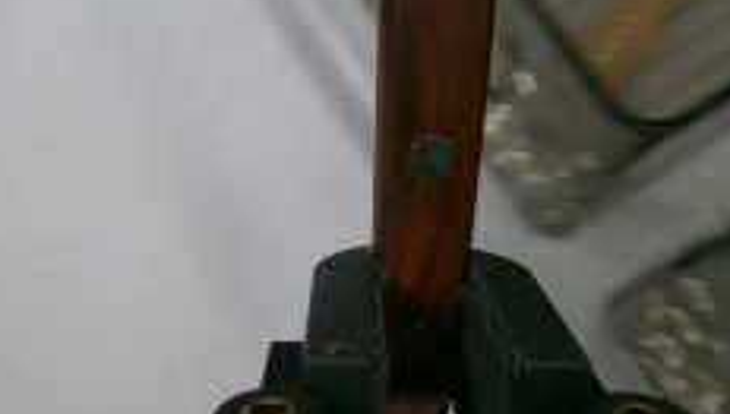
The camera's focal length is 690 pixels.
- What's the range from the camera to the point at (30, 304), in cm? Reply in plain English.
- In camera coordinates, the point at (30, 304) has a depth of 19.8 cm.
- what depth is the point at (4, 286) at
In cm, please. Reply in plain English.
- The range from the camera to the point at (4, 286) is 19.9 cm.
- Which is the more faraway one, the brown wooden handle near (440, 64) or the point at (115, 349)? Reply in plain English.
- Checking the brown wooden handle near (440, 64) against the point at (115, 349), the farther from the camera turns out to be the point at (115, 349).
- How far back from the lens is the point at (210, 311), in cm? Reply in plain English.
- The z-distance from the camera to the point at (210, 311) is 19.6 cm.
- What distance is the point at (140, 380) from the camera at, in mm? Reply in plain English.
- Along the camera's viewing axis, the point at (140, 380) is 191 mm out.
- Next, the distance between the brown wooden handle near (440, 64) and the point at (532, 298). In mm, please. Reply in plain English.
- The distance of the brown wooden handle near (440, 64) from the point at (532, 298) is about 30 mm.
